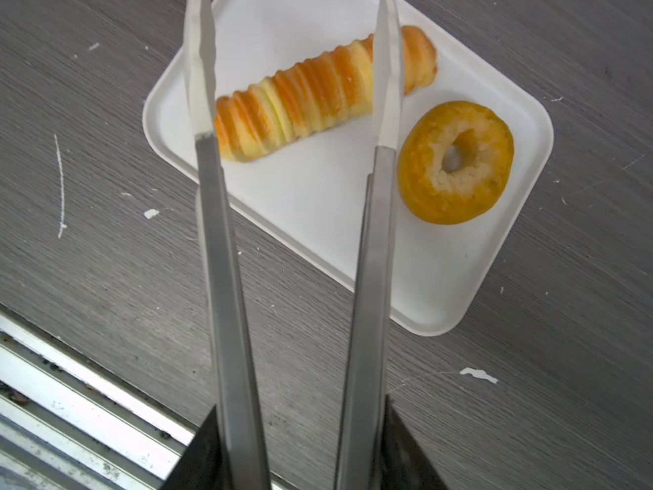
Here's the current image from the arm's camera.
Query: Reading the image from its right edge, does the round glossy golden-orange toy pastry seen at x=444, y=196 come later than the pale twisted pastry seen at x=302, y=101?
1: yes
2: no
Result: 2
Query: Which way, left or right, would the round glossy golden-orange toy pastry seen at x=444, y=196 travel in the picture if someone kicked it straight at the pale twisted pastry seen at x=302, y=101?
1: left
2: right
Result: 1
